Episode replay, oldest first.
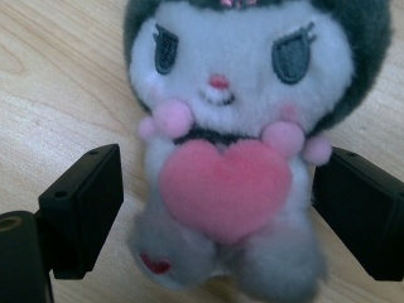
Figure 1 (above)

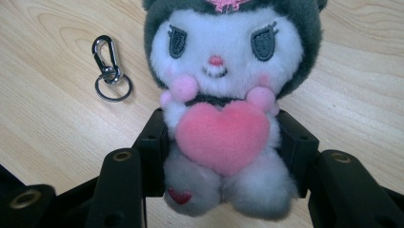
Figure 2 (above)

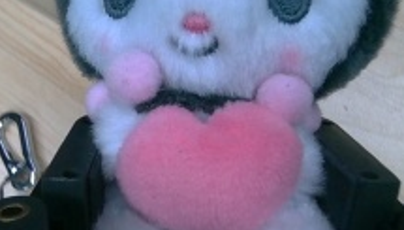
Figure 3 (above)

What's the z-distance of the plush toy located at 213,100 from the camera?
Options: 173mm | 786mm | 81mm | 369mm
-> 81mm
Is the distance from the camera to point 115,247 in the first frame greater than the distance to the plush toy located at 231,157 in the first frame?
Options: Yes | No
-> Yes
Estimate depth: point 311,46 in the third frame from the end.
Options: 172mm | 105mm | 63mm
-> 63mm
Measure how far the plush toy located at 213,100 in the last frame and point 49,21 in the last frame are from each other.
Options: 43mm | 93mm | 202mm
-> 202mm
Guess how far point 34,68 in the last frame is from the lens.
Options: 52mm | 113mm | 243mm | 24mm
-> 243mm
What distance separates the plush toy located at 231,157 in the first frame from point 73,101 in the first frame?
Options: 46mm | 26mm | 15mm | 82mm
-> 82mm
